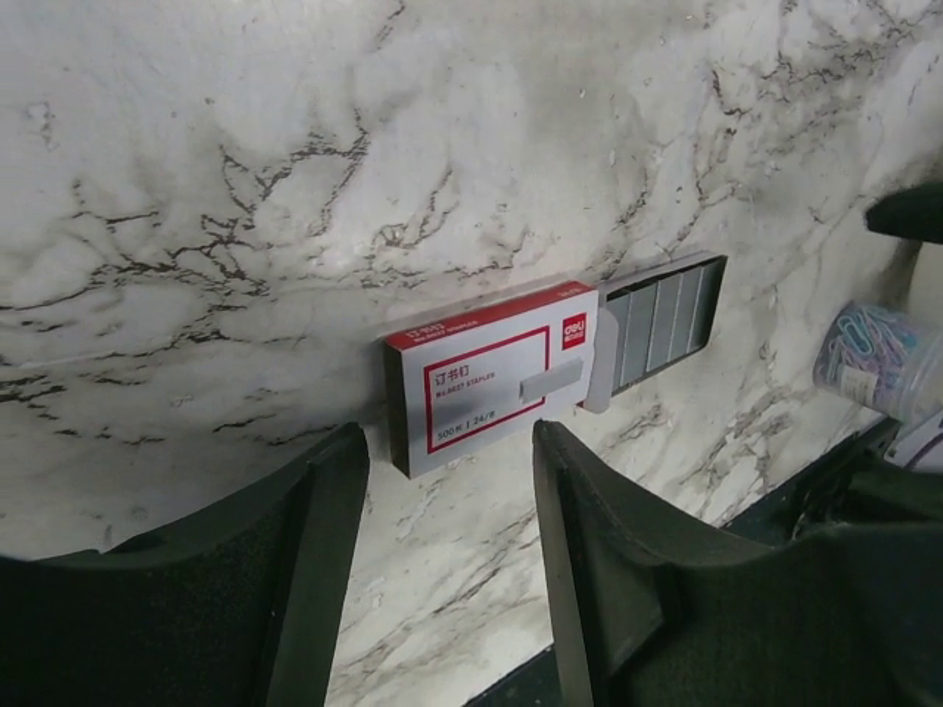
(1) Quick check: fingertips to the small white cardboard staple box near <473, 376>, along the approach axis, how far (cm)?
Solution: Around 1.4 centimeters forward.
